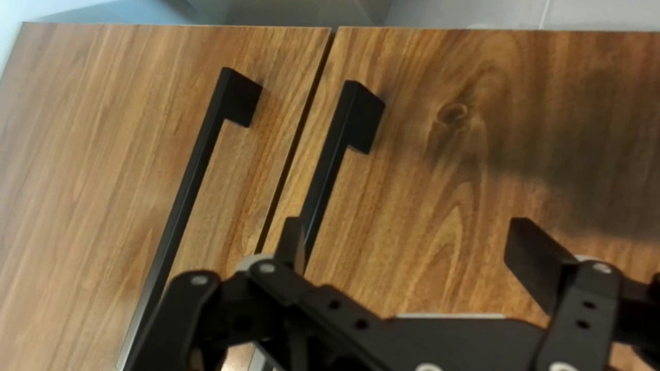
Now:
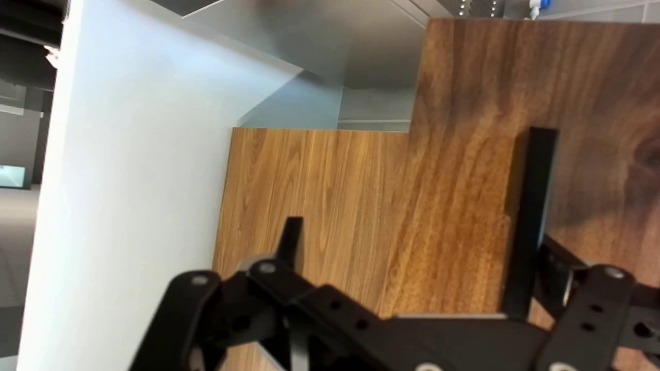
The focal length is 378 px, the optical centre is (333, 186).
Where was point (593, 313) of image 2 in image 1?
on the gripper
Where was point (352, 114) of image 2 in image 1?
hidden
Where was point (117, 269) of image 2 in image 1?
out of view
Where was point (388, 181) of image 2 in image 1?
[179, 97]
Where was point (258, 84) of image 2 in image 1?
out of view
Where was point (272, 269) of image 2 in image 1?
on the gripper
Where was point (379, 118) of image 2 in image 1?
hidden
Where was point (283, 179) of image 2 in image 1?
[57, 93]
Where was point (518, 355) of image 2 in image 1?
on the gripper
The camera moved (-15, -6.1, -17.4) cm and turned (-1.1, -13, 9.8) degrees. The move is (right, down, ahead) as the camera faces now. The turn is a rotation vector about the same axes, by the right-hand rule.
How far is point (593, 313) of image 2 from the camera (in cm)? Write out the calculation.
In image 1: it moves with the camera, so can't triangulate
Estimated depth ≈ 8.8 cm
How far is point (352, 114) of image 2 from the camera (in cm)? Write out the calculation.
In image 1: hidden, so can't triangulate
Estimated depth ≈ 106.8 cm
